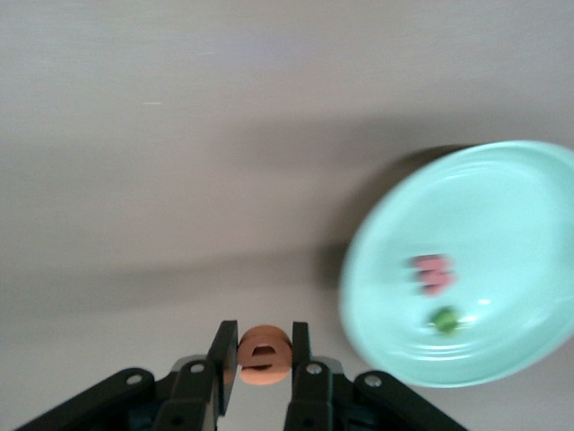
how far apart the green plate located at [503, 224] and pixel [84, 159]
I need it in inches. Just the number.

11.6

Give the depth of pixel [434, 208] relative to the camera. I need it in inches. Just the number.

9.6

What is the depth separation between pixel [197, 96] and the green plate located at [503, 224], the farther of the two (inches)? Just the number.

1.8

